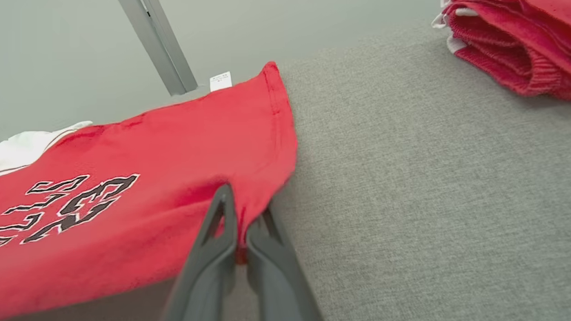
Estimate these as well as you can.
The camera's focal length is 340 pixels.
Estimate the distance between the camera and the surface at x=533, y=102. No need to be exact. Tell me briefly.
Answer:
Close to 26cm.
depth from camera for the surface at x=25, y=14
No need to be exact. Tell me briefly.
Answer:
Approximately 62cm.
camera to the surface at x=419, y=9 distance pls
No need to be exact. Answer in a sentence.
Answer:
I'd say 70cm.
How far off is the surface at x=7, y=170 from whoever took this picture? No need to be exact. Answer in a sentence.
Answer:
It's 38cm away.
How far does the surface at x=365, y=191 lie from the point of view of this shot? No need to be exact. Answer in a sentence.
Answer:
The surface at x=365, y=191 sits about 23cm away.
